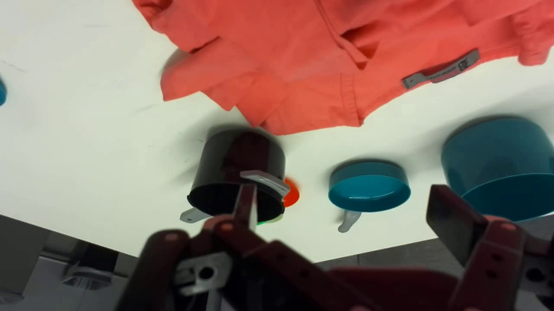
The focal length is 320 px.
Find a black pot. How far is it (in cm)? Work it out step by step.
Location: (242, 160)
Edges: (196, 173), (284, 174)
Apparent size = sqrt((284 - 196)^2 + (174 - 173)^2) = 88 px
Real size ≈ 10.7 cm
Depth = focal length * real size / apparent size = 320 * 10.7 / 88 = 38.9 cm
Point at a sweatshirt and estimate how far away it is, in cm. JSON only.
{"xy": [281, 61], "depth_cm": 29.4}
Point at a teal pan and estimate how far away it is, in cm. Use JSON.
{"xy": [367, 190], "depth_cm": 51.4}
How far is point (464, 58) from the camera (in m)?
0.298
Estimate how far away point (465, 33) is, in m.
0.283
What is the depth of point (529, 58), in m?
0.267
